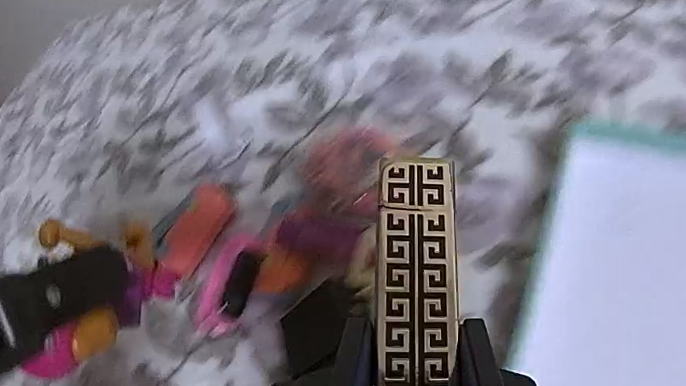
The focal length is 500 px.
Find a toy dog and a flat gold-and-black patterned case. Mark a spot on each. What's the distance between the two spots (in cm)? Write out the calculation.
Toy dog: pixel (79, 336), depth ≈ 11.9 cm
Flat gold-and-black patterned case: pixel (418, 304), depth ≈ 11.6 cm
Gap across the image ≈ 10.1 cm
Depth gap = 11.9 − 11.6 = 0.3 cm
Straight-line distance = √(gap across the image² + depth gap²) = √(10.1² + 0.3²) = 10.1 cm
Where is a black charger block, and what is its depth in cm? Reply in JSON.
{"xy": [320, 320], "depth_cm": 24.0}
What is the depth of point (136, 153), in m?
0.42
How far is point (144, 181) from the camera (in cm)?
39.3
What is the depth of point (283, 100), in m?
0.40
